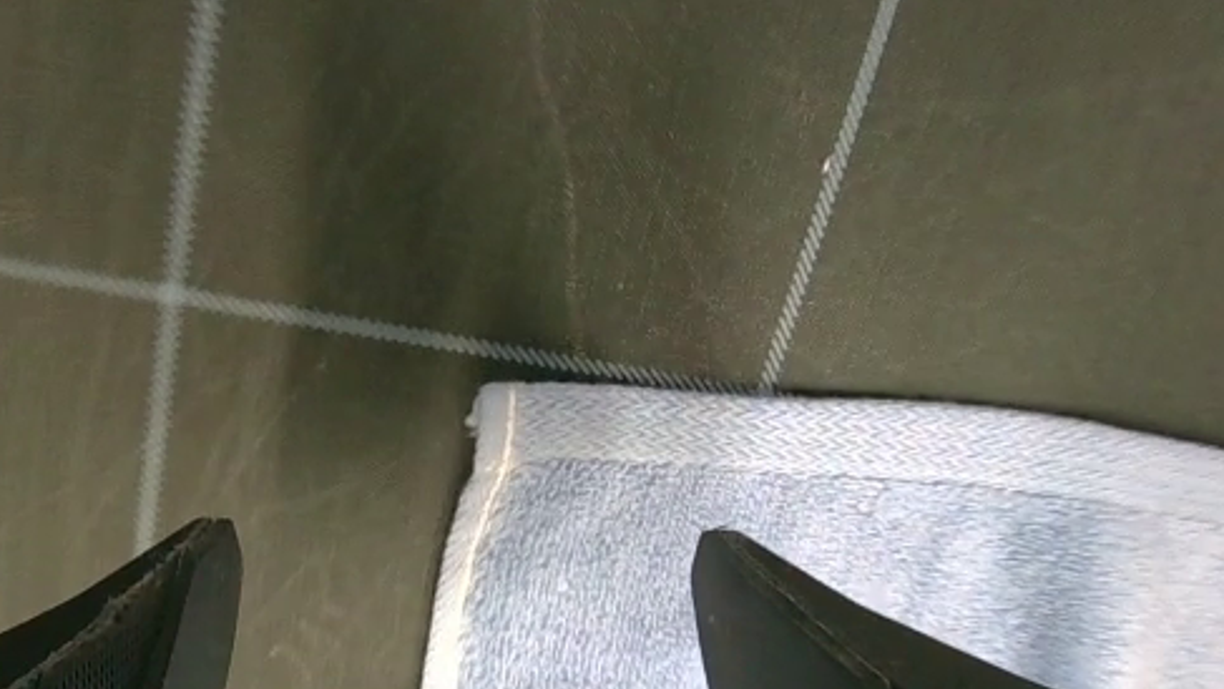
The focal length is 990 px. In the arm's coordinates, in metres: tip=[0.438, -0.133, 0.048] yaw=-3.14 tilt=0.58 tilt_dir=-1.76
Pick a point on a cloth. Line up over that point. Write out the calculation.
Cloth: pixel (1097, 559)
Spot straight below the gripper: (446, 477)
Error right in the image: about 0.132 m
Error up in the image: about -0.023 m
Image right, in the arm's axes = (cos(yaw), sin(yaw)) = (cos(-3.14), sin(-3.14)) = (-1.000, -0.002)
Image up, in the arm's axes = (-sin(yaw), cos(yaw)) = (0.002, -1.000)
Move = error right * image right + error up * image up = 0.132 * (-1.000, -0.002) + (-0.023) * (0.002, -1.000) = (-0.132, 0.023) m
New position = tip + move = (0.438, -0.133) + (-0.132, 0.023) = (0.306, -0.110) m
Length of the move = sqrt((-0.132)^2 + 0.023^2) = 0.134 m
Lined up before the move (within 0.02 m)? 0.134 >= 0.02, so no
